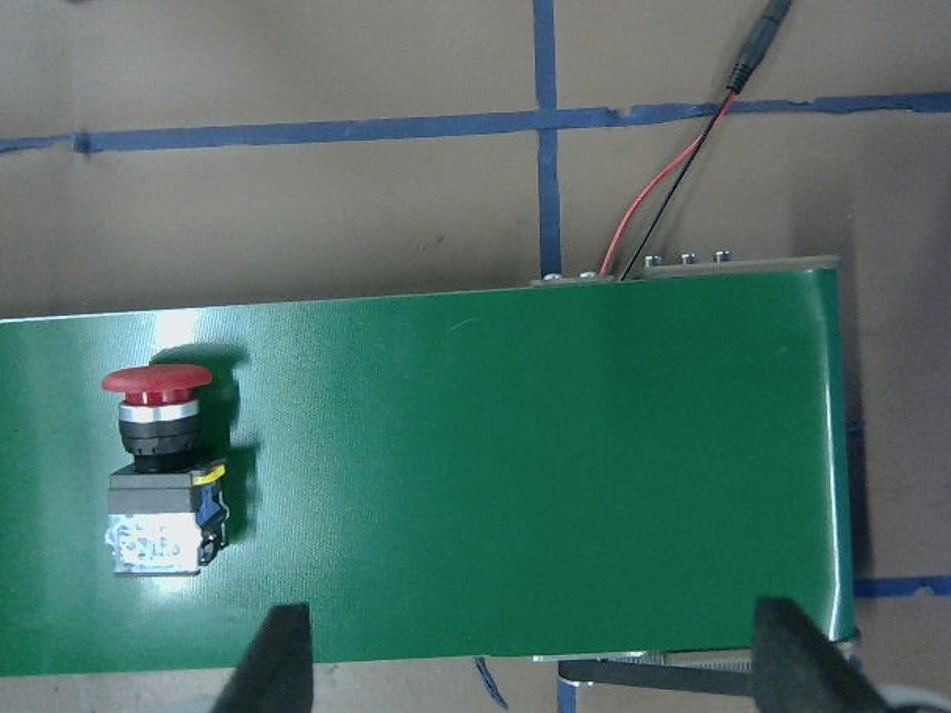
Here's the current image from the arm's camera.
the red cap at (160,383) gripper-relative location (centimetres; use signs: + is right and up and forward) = -13, 3, 13
